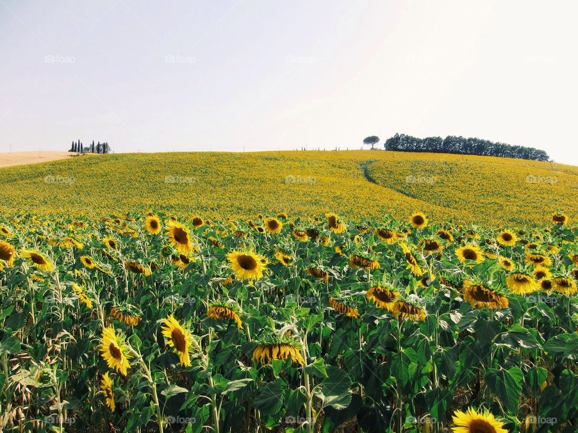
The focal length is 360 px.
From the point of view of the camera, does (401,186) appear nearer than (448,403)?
No

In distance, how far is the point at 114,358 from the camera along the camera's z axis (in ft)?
8.30

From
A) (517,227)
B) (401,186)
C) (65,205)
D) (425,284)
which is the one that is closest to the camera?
(425,284)

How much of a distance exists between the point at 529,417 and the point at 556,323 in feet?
4.10

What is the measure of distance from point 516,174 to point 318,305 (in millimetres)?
57023

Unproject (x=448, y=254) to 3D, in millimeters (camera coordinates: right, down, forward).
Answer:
(2551, 601, 5684)

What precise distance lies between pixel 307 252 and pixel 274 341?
3296mm

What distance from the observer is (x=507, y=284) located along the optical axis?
335 cm

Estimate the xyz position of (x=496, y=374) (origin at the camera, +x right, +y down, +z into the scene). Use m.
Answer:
(1.46, 1.11, 2.50)

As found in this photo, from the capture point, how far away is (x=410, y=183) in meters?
47.8

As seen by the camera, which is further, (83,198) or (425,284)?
(83,198)

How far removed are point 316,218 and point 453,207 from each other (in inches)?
1136

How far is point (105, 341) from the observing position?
8.29 feet

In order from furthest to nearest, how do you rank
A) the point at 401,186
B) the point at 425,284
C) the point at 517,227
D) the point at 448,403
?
the point at 401,186 > the point at 517,227 > the point at 425,284 > the point at 448,403

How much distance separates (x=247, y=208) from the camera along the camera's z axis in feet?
113

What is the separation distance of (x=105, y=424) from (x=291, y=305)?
2.16 meters

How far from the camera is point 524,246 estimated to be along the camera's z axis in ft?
25.2

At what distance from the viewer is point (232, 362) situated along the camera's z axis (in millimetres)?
2971

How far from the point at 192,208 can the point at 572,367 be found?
3417cm

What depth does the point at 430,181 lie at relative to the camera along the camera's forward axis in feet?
159

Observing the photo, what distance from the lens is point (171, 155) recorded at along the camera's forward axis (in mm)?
66688

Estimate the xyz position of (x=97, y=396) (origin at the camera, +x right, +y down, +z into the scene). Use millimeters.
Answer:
(-1944, 1834, 3621)

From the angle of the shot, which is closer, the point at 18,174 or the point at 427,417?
the point at 427,417
